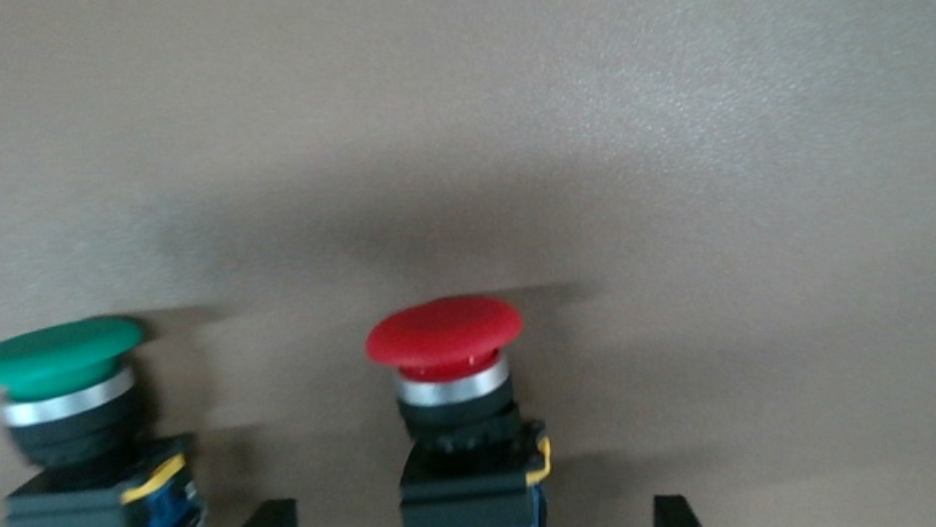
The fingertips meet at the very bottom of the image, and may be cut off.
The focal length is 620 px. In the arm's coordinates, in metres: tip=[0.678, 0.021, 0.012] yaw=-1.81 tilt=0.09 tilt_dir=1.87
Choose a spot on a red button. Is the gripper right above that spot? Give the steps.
Red button: at (462, 450)
Going straight down, the gripper lands at: (476, 510)
Gap right in the picture ≈ -0.003 m
Gap up in the picture ≈ 0.020 m
Picture right, in the arm's axes = (cos(yaw), sin(yaw)) = (cos(-1.81), sin(-1.81)) = (-0.237, -0.972)
Picture up, in the arm's axes = (-sin(yaw), cos(yaw)) = (0.972, -0.237)
Move = gap right * picture right + gap up * picture up = -0.003 * (-0.237, -0.972) + 0.020 * (0.972, -0.237) = (0.020, -0.002) m
Target = tip + move = (0.678, 0.021) + (0.020, -0.002) = (0.698, 0.019) m
Distance to move = sqrt(0.020^2 + (-0.002)^2) = 0.02010 m
Lined up (within 0.02 m)? 0.02010 >= 0.02, so no
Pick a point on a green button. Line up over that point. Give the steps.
Green button: at (80, 444)
Going straight down, the gripper lands at: (476, 510)
Gap right in the picture ≈ -0.101 m
Gap up in the picture ≈ 0.021 m
Picture right, in the arm's axes = (cos(yaw), sin(yaw)) = (cos(-1.81), sin(-1.81)) = (-0.237, -0.972)
Picture up, in the arm's axes = (-sin(yaw), cos(yaw)) = (0.972, -0.237)
Move = gap right * picture right + gap up * picture up = -0.101 * (-0.237, -0.972) + 0.021 * (0.972, -0.237) = (0.044, 0.093) m
Target = tip + move = (0.678, 0.021) + (0.044, 0.093) = (0.722, 0.114) m
Distance to move = sqrt(0.044^2 + 0.093^2) = 0.103 m
Already lined up (within 0.02 m)? 0.103 >= 0.02, so no
